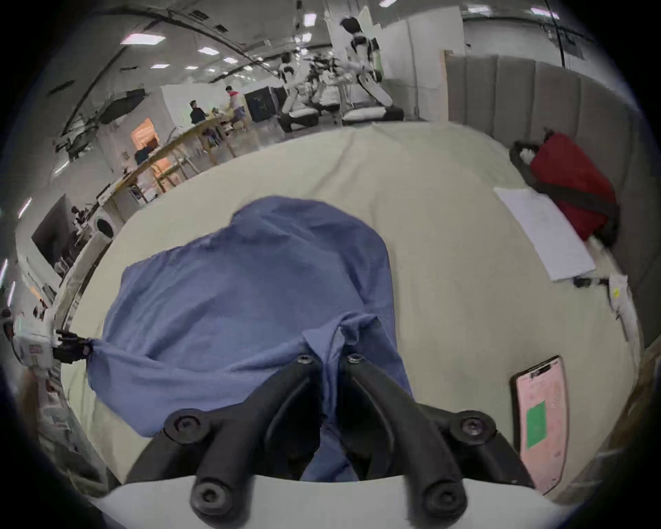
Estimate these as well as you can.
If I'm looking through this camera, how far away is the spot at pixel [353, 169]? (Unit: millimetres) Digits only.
379
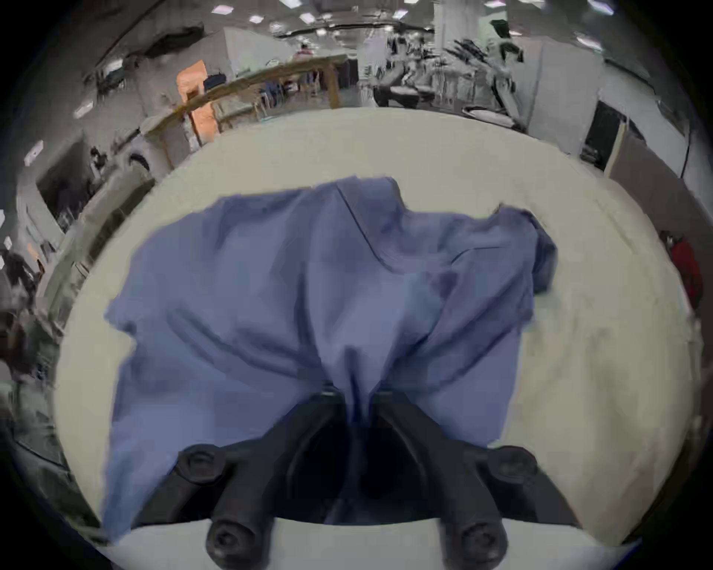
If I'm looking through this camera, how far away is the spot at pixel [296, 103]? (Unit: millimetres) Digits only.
3674
